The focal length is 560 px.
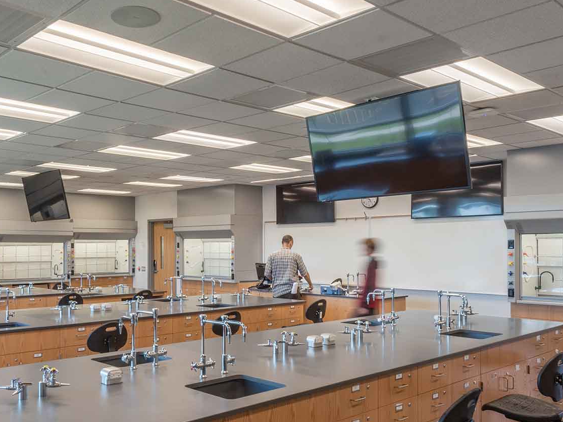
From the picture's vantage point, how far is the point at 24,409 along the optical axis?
7.14 ft

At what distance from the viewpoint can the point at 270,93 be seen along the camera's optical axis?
16.0 ft

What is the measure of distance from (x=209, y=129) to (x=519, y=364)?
12.0ft

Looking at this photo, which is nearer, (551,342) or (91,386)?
(91,386)

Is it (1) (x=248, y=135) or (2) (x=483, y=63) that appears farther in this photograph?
(1) (x=248, y=135)

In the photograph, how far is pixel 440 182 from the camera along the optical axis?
14.0ft

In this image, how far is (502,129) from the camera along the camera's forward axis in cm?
667

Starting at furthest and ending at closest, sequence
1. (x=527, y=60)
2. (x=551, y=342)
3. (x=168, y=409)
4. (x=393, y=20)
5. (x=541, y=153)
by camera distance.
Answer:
1. (x=541, y=153)
2. (x=551, y=342)
3. (x=527, y=60)
4. (x=393, y=20)
5. (x=168, y=409)

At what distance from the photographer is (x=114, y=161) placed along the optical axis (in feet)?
26.4

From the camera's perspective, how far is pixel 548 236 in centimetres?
810

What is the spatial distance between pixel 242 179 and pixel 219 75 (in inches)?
243

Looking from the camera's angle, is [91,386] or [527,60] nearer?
[91,386]

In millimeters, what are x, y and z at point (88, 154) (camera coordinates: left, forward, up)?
(2627, 7393, 759)

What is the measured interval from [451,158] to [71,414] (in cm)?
308

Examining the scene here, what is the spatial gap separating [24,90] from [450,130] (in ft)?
10.5

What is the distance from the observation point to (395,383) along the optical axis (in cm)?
342

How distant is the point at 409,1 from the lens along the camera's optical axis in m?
3.28

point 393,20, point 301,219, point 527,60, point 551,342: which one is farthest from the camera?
point 301,219

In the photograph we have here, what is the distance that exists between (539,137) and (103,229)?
8.58 m

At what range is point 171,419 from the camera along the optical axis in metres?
2.13

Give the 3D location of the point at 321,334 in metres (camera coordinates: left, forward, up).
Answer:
(-0.29, 4.34, -0.96)

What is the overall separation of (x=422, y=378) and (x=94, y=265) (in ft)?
33.1

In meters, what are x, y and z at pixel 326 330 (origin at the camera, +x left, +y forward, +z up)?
(-0.36, 4.87, -1.04)
